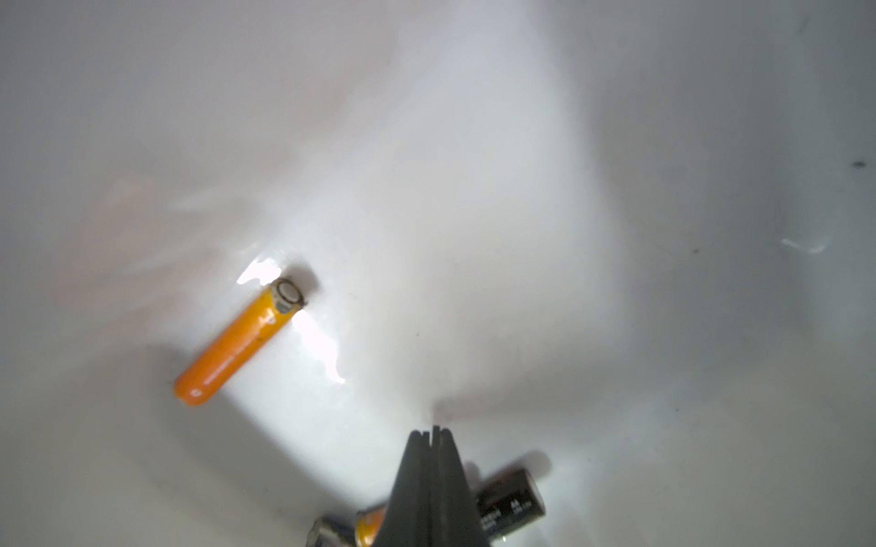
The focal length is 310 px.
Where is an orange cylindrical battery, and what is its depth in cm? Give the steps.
Pixel: (278, 302)
Edges: (182, 400), (295, 286)
Span in pixels = √((295 − 182)² + (400 − 286)²) = 161 px
Actual span ≈ 4.7 cm
Distance = focal length × actual span ÷ span in pixels = 310 × 4.7 ÷ 161 = 9.0 cm
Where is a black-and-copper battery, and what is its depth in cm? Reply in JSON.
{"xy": [509, 502], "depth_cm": 11.0}
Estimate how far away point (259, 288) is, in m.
0.086
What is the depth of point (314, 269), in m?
0.084
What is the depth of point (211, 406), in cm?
9.8
